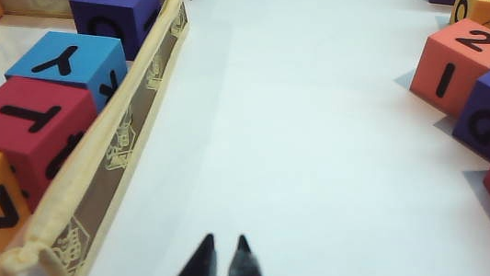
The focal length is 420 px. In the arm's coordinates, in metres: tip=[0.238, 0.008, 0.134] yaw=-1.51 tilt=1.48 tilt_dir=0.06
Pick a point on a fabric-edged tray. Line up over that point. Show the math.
Fabric-edged tray: pixel (44, 267)
Where the gripper would land: below the picture
Offset right in the picture ≈ -0.079 m
Offset up in the picture ≈ 0.040 m
Picture right, in the arm's axes = (cos(yaw), sin(yaw)) = (cos(-1.51), sin(-1.51)) = (0.061, -0.998)
Picture up, in the arm's axes = (-sin(yaw), cos(yaw)) = (0.998, 0.061)
Move = offset right * picture right + offset up * picture up = -0.079 * (0.061, -0.998) + 0.040 * (0.998, 0.061) = (0.035, 0.081) m
Target = tip + move = (0.238, 0.008) + (0.035, 0.081) = (0.273, 0.089) m
Length of the move = sqrt(0.035^2 + 0.081^2) = 0.088 m
Lined up before the move (within 0.02 m)? 0.088 >= 0.02, so no
